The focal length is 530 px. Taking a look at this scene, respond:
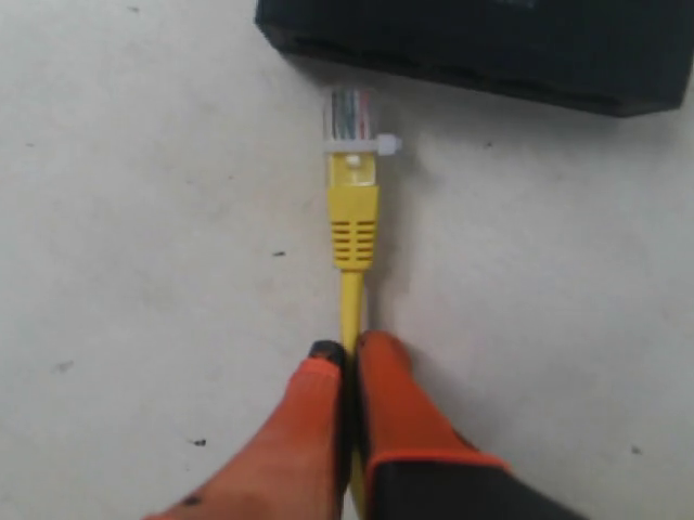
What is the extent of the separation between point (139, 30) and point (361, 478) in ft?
0.365

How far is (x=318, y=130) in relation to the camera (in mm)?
127

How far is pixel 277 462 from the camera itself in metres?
0.071

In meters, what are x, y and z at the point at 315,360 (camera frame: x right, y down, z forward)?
(-0.006, 0.023, 0.102)

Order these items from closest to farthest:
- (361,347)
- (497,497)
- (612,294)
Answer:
1. (497,497)
2. (361,347)
3. (612,294)

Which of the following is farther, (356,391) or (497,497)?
(356,391)

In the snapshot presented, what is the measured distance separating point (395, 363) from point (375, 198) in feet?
0.111

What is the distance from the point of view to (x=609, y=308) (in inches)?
5.12

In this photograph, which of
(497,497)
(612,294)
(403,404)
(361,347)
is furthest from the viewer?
(612,294)

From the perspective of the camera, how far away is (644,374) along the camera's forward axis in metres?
0.132

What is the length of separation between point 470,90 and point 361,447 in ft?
0.271

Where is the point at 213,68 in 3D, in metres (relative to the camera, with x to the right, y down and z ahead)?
(-0.031, -0.040, 0.126)

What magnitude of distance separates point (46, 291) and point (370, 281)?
0.262ft

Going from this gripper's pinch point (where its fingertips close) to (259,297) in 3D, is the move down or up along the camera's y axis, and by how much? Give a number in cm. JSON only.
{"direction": "up", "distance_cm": 1.9}

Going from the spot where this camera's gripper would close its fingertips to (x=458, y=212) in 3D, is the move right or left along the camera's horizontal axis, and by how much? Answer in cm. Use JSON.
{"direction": "right", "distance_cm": 2.6}

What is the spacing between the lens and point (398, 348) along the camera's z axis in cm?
12.9

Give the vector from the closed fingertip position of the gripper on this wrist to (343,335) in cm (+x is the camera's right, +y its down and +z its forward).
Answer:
(-0.2, -1.2, -0.4)

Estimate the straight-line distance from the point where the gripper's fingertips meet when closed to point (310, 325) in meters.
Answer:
0.020

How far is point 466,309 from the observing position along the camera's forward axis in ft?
0.430

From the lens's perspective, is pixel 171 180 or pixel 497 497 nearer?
pixel 497 497

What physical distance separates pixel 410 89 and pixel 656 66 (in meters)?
0.050

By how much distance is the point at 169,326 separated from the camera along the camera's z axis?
0.133 meters

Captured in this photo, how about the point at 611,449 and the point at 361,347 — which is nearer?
the point at 361,347

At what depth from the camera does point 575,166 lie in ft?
0.416

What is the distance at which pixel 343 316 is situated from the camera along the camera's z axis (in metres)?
0.117

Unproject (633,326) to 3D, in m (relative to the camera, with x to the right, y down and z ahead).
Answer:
(0.070, 0.021, 0.130)

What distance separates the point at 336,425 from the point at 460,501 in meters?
0.027
